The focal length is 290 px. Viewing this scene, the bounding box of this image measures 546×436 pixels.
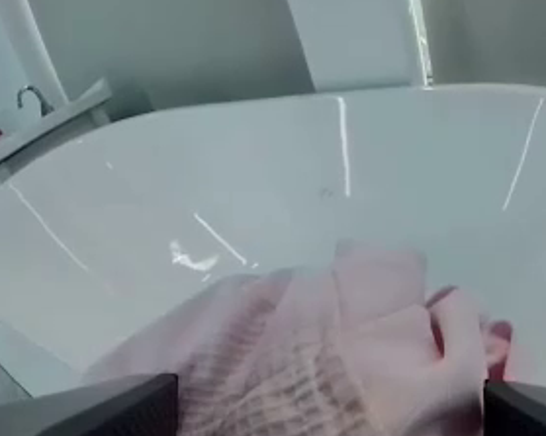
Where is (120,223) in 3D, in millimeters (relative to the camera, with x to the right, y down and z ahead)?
(-439, 13, 826)

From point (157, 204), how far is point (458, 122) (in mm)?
780

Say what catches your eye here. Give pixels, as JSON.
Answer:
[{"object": "cloth", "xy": [325, 415]}]

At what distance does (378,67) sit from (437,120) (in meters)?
0.158

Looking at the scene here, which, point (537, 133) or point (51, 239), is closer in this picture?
point (537, 133)

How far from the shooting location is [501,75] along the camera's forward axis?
1.652 ft

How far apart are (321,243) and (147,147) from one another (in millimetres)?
568

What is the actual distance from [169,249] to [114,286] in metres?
0.189

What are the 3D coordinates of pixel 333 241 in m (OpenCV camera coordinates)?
(0.138, 0.053, 0.666)

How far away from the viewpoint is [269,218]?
29.65 inches

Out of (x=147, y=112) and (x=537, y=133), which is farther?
(x=147, y=112)

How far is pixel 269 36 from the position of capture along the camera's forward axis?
74.5 centimetres

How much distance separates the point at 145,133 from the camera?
847 mm

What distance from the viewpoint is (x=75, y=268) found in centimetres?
73.0

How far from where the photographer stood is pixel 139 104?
120.7cm

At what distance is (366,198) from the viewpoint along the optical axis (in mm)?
593

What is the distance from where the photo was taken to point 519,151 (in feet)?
1.132
